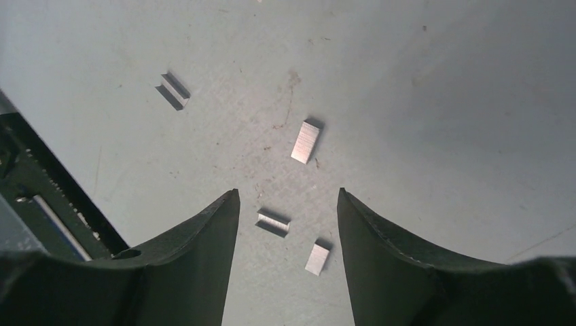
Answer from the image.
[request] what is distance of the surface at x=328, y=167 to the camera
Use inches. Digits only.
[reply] 7.6
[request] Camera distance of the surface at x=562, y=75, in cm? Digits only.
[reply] 13.3
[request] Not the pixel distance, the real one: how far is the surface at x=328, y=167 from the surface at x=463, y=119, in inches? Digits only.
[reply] 3.2
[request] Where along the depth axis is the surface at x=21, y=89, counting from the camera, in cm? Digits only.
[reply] 30.0
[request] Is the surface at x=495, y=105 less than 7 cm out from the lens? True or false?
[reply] false
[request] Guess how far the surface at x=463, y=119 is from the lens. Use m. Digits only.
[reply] 0.154
